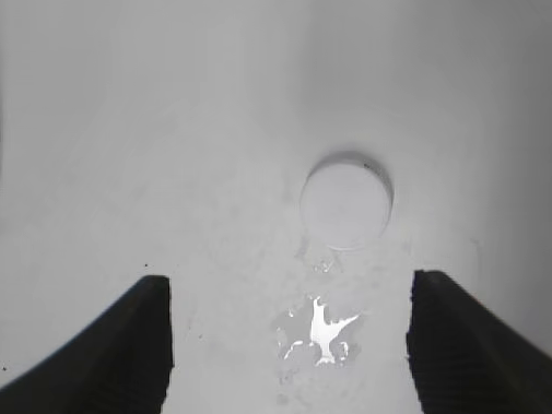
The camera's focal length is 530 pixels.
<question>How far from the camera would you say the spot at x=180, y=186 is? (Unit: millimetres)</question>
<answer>approx. 253 millimetres</answer>
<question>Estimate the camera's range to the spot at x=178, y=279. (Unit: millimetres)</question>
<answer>approx. 265 millimetres</answer>
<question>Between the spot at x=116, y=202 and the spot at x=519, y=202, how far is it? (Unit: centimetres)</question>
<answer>approx. 18.3 centimetres</answer>
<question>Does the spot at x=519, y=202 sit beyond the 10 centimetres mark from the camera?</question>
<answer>yes</answer>
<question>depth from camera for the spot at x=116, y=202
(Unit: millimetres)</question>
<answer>approx. 263 millimetres</answer>
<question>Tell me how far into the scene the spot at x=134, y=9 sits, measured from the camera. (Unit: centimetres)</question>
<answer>approx. 23.9 centimetres</answer>
